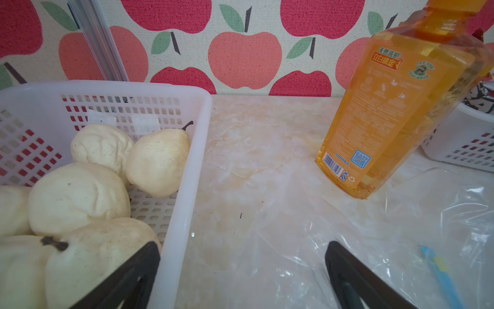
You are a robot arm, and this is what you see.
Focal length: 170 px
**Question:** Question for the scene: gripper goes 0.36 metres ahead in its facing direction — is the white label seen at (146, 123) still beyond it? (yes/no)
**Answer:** No.

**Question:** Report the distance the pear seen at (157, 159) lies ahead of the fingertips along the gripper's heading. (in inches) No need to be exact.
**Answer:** 4 inches.

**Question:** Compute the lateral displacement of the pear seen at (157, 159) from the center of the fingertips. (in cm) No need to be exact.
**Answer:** Left by 10 centimetres.

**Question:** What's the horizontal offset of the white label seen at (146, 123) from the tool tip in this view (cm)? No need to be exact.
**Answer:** Left by 15 centimetres.

